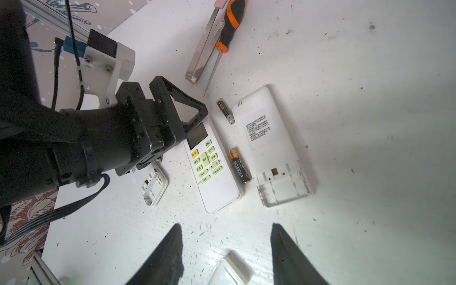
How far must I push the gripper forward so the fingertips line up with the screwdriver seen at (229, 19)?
0.229 meters ahead.
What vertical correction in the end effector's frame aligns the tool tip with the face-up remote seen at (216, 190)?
For the arm to point straight at the face-up remote seen at (216, 190), its up/down shift in the tool frame is 0.055 meters down.
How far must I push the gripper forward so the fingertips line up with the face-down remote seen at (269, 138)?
0.097 meters ahead.
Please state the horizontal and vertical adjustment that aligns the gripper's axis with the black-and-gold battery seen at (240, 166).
Move the gripper 0.018 meters to the right and 0.030 meters down.
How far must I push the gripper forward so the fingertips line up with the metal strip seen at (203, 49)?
0.252 meters ahead.
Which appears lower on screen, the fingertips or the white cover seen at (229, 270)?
The white cover seen at (229, 270) is lower in the 2D image.
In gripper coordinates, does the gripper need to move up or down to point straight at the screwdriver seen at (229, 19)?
To aim directly at the screwdriver seen at (229, 19), the end effector must shift, in its own frame, up.
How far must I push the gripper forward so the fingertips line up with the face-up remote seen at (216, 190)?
0.091 meters ahead.
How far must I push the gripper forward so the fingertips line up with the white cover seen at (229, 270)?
0.039 meters ahead.
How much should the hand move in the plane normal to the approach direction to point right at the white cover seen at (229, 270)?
The in-plane displacement from the gripper axis to the white cover seen at (229, 270) amounts to 0.004 meters to the right and 0.120 meters down.
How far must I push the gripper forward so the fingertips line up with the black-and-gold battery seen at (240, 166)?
0.102 meters ahead.
